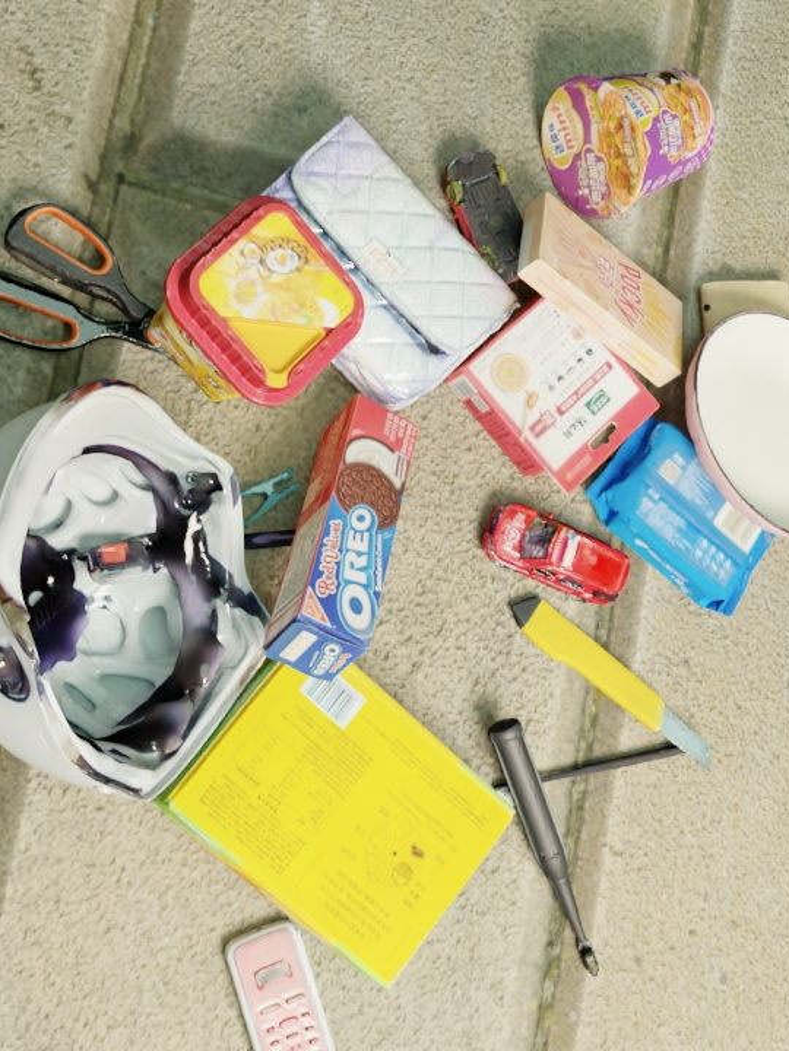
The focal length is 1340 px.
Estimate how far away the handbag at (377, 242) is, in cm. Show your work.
Edges: (280, 174), (457, 366)
True size ≈ 19.3 cm
Apparent size = √((457 - 280)² + (366 - 174)²) = 261 px
Depth = focal length · true size / apparent size = 1340 · 19.3 / 261 = 99.1 cm
